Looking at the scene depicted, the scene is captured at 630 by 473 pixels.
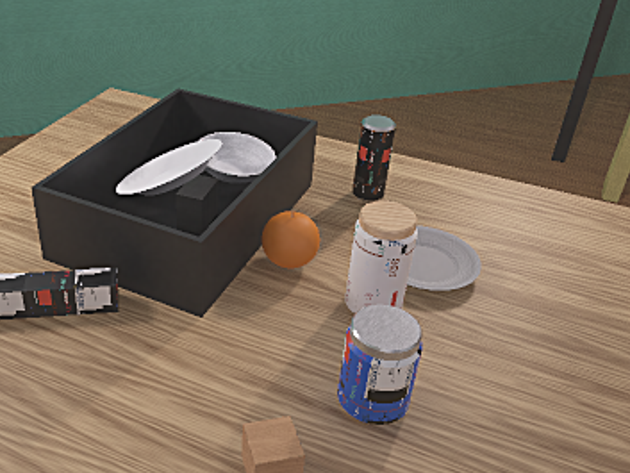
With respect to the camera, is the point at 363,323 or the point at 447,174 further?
the point at 447,174

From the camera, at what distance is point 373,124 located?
3.591 feet

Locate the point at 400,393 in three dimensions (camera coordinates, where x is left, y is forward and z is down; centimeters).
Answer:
(-8.8, 75.5, 16.5)

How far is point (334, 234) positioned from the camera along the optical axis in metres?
1.07

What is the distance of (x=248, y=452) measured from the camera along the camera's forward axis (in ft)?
2.25

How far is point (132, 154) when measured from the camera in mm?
1092

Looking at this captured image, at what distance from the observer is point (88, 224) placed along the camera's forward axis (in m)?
0.88

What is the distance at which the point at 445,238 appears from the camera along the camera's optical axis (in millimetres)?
1069

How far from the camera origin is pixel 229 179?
40.48 inches

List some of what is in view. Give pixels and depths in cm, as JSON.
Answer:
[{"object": "bowl", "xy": [240, 157], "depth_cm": 111.3}, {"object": "plate", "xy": [441, 261], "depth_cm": 103.6}, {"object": "can", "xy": [373, 157], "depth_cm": 111.1}, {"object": "block", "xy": [197, 204], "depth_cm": 101.0}]

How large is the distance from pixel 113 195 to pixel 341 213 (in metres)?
0.36

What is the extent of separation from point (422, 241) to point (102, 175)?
19.31 inches

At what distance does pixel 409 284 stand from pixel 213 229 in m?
0.28

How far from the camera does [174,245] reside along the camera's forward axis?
844 mm

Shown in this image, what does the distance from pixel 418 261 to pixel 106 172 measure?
48.3 centimetres

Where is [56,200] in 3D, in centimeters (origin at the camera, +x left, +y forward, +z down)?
(34.0, 88.4, -4.7)
